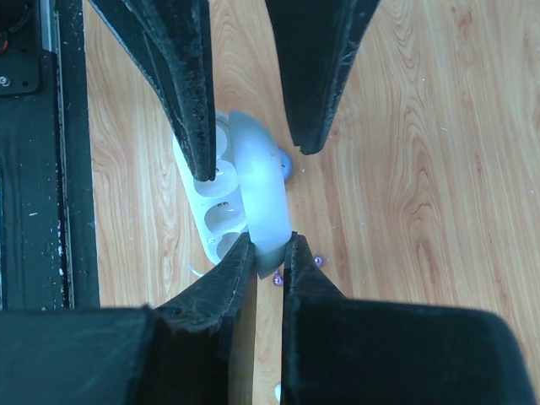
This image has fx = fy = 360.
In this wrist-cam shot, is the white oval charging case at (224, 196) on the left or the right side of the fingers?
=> left
